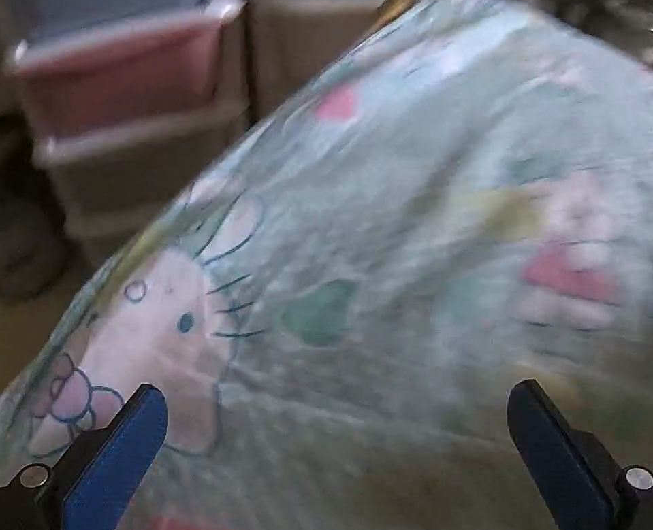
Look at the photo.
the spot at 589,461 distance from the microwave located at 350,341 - not visible
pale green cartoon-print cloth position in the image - 400,225
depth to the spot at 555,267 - 15.6 centimetres
